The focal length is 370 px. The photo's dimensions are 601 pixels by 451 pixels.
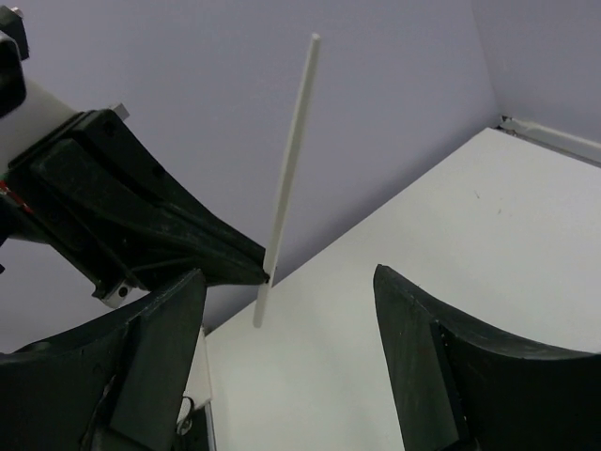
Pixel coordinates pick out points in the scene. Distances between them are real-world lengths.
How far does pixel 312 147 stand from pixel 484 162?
0.305m

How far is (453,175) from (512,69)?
200 millimetres

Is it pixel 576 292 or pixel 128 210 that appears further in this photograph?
pixel 576 292

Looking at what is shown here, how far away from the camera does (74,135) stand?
7.36 inches

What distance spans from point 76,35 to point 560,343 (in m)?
0.701

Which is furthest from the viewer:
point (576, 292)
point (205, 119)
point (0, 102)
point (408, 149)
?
point (408, 149)

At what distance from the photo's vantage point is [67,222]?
0.191 meters

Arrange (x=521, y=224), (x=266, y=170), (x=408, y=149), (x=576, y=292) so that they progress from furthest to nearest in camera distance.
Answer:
(x=408, y=149) > (x=266, y=170) > (x=521, y=224) > (x=576, y=292)

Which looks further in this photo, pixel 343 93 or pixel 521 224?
pixel 343 93

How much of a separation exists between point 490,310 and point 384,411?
185 mm

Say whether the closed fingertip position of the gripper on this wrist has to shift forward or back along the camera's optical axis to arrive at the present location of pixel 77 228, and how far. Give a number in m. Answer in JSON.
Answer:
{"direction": "forward", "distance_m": 0.046}

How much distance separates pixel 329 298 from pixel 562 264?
339mm

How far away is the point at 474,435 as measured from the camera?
0.068 m

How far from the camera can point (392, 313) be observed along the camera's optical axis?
11.9 centimetres

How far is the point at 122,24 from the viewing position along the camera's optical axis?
49.3 centimetres

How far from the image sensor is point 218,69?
21.84 inches

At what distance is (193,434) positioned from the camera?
0.581 meters

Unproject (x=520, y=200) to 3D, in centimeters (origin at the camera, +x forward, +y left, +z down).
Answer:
(55.7, -33.0, -4.2)

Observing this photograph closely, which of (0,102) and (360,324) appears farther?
(360,324)

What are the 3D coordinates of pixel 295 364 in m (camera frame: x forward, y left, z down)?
(0.580, 0.011, 0.213)

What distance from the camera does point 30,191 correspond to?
17.5cm

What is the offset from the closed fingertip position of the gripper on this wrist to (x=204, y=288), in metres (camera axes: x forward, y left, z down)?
(-0.003, 0.033, 0.005)

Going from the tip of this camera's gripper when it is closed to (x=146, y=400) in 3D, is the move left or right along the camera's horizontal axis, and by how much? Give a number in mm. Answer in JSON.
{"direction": "left", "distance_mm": 34}

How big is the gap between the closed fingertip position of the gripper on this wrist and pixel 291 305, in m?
0.535

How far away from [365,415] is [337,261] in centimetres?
27.9

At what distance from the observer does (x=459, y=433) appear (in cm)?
7.1

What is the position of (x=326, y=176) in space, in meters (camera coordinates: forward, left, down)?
(0.692, -0.045, -0.097)
